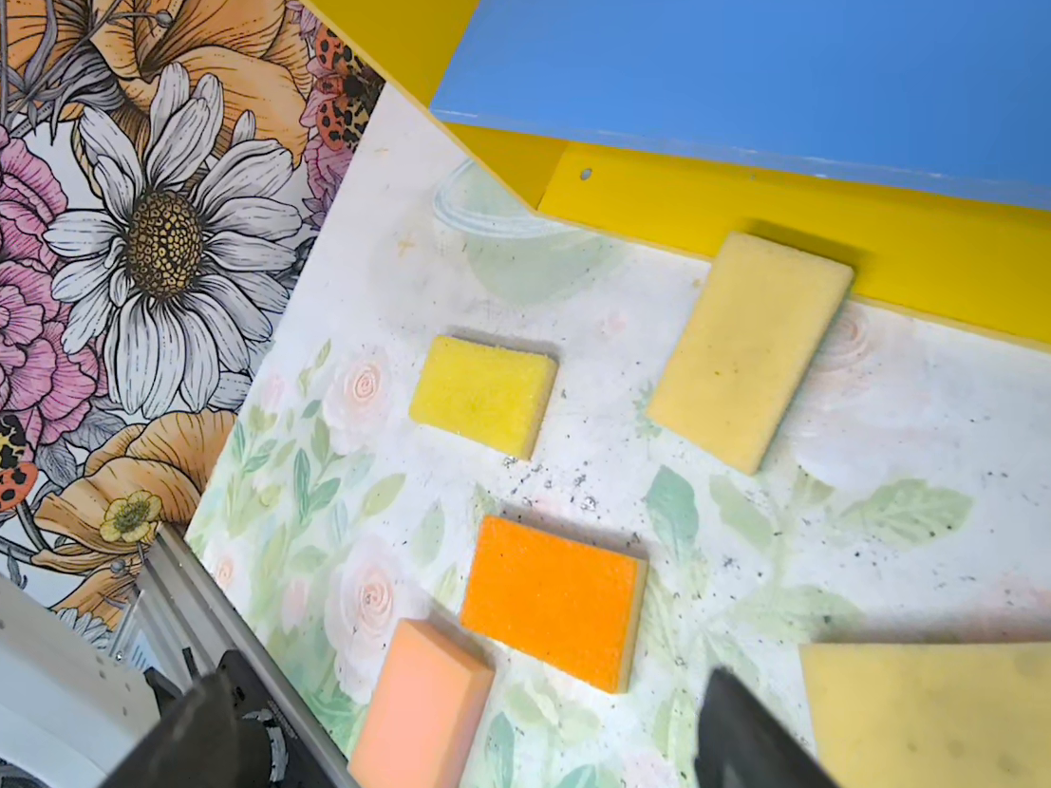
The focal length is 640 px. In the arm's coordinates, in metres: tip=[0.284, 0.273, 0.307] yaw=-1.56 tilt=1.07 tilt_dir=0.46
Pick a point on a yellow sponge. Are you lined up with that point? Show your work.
Yellow sponge: pixel (484, 389)
Spot straight below the gripper: (835, 677)
Gap right in the image ≈ -0.194 m
Gap up in the image ≈ 0.180 m
Image right, in the arm's axes = (cos(yaw), sin(yaw)) = (cos(-1.56), sin(-1.56)) = (0.011, -1.000)
Image up, in the arm's axes = (-sin(yaw), cos(yaw)) = (1.000, 0.011)
Move = gap right × image right + gap up × image up = -0.194 × (0.011, -1.000) + 0.180 × (1.000, 0.011) = (0.178, 0.196) m
Target = tip + move = (0.284, 0.273) + (0.178, 0.196) = (0.462, 0.469) m
Length of the move = √(0.178² + 0.196²) = 0.265 m
Lined up (within 0.02 m)? 0.265 ≥ 0.02, so no
